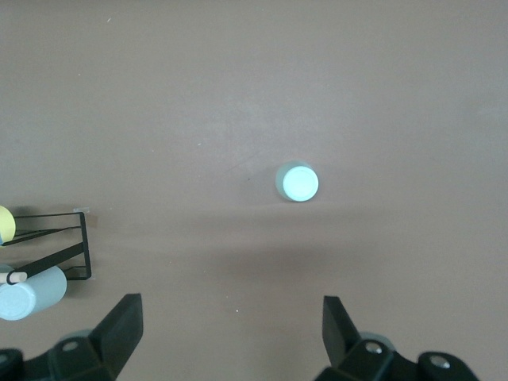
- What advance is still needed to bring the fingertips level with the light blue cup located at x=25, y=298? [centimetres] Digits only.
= 26.4
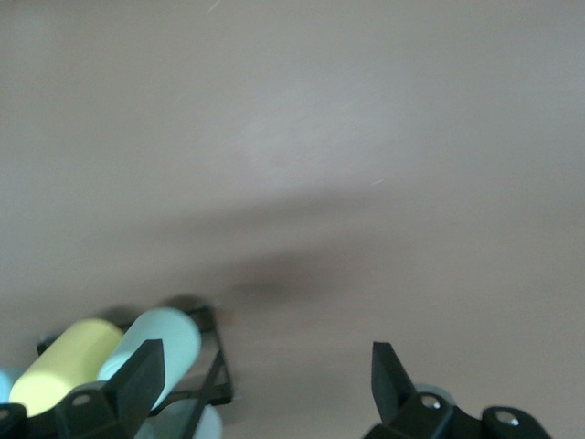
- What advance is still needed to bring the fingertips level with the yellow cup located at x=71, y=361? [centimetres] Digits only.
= 14.2
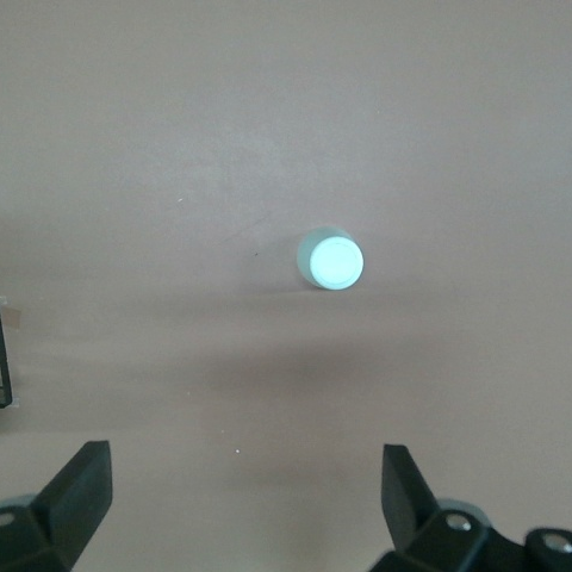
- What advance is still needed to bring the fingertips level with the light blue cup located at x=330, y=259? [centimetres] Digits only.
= 32.4
